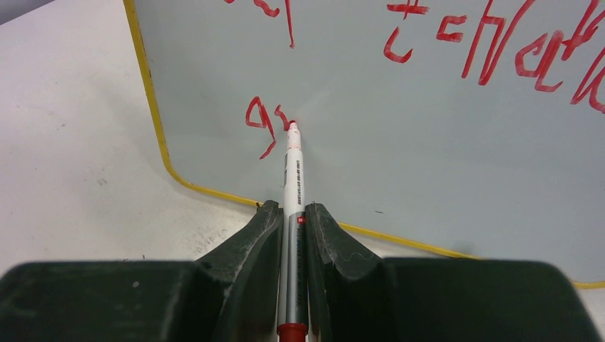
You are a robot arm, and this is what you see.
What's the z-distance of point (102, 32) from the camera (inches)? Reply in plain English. Point (102, 32) appears at a camera distance of 15.1 inches.
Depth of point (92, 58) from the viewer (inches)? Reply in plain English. The depth of point (92, 58) is 14.1 inches.
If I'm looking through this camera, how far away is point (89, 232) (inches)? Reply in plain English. The camera is separated from point (89, 232) by 10.1 inches.
